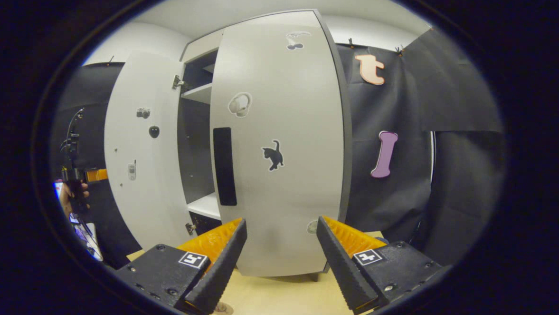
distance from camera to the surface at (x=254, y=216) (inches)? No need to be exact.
11in
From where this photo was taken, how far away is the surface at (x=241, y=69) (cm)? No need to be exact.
26cm
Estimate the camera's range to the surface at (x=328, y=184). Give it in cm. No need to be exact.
28cm
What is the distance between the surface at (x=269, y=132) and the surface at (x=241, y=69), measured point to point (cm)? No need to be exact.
17cm
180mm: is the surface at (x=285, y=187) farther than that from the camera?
yes
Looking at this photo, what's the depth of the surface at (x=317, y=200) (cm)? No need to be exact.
28cm
